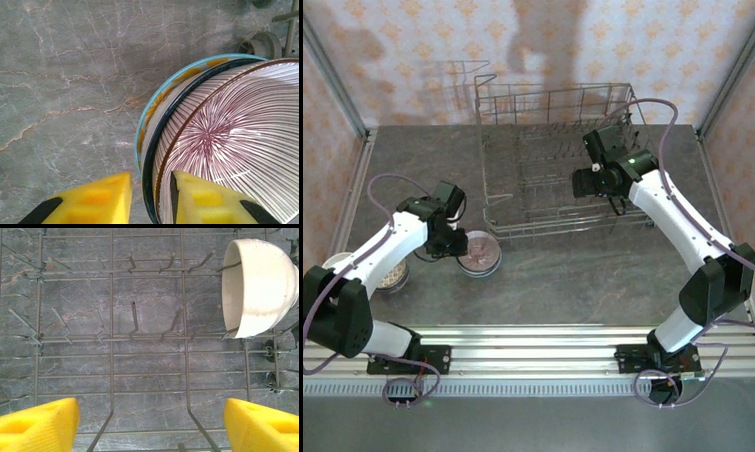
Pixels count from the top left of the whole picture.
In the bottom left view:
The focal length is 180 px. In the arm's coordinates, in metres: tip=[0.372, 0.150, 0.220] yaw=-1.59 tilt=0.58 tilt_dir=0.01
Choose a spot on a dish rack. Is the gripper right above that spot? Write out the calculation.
Dish rack: at (111, 368)
Where the gripper would land: (153, 376)
Gap right in the picture ≈ -0.062 m
Gap up in the picture ≈ 0.014 m
Picture right, in the arm's axes = (cos(yaw), sin(yaw)) = (cos(-1.59), sin(-1.59)) = (-0.019, -1.000)
Picture up, in the arm's axes = (-sin(yaw), cos(yaw)) = (1.000, -0.019)
Move = gap right × picture right + gap up × picture up = -0.062 × (-0.019, -1.000) + 0.014 × (1.000, -0.019) = (0.015, 0.062) m
Target = tip + move = (0.372, 0.150) + (0.015, 0.062) = (0.387, 0.212) m
Distance to move = √(0.015² + 0.062²) = 0.064 m
Lined up (within 0.02 m)? 0.064 ≥ 0.02, so no
